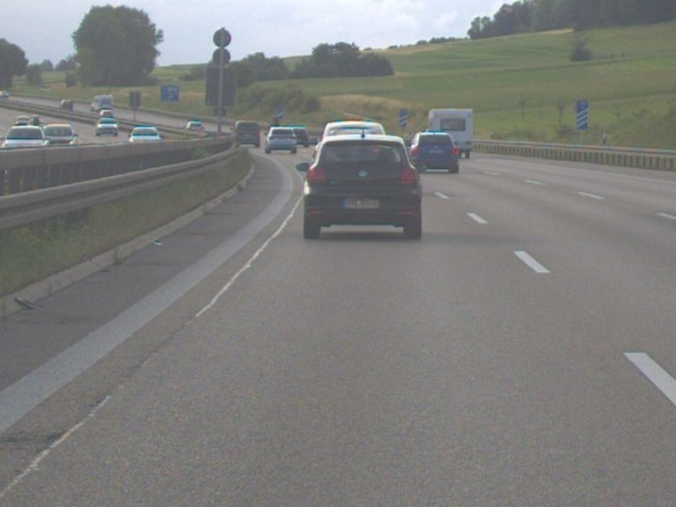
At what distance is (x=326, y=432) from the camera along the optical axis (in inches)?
601

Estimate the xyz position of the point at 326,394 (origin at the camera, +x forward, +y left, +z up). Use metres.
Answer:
(17.38, 0.07, -0.80)

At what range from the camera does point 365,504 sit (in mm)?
12398

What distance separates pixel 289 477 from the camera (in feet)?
43.6

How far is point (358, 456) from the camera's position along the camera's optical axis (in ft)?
46.6

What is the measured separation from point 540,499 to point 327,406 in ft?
13.9

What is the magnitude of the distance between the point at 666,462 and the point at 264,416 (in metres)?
2.86

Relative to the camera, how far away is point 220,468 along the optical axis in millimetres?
13647

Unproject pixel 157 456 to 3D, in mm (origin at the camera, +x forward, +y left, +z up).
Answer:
(14079, 840, -935)

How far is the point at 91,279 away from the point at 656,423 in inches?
537

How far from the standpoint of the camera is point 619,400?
55.5 feet

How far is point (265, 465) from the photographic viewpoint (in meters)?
13.7

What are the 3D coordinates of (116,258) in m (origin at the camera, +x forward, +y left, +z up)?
(32.19, 2.36, -0.05)

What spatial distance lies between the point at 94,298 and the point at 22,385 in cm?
867

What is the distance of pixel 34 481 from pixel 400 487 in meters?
1.59

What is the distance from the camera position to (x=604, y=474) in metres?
13.3

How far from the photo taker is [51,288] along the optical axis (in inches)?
1033

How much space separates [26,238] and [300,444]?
13790 millimetres
